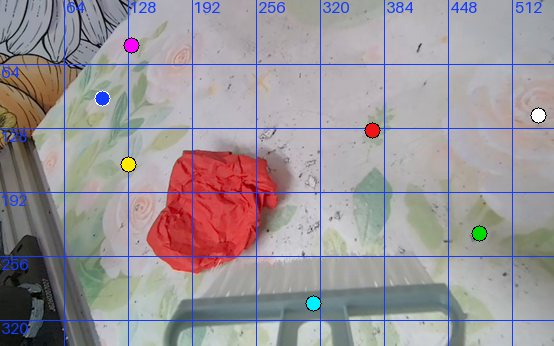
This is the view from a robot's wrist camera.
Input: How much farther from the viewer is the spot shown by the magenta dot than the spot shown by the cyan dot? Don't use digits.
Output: Four hundred ten millimetres.
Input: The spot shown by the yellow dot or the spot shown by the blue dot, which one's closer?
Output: The spot shown by the yellow dot.
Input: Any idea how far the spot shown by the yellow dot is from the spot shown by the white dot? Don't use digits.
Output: Four hundred five millimetres.
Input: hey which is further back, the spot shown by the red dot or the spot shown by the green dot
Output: The spot shown by the red dot.
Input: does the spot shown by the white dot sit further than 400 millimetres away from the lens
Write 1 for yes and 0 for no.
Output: 0
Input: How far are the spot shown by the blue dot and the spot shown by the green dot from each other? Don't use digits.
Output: Four hundred eighty-nine millimetres.
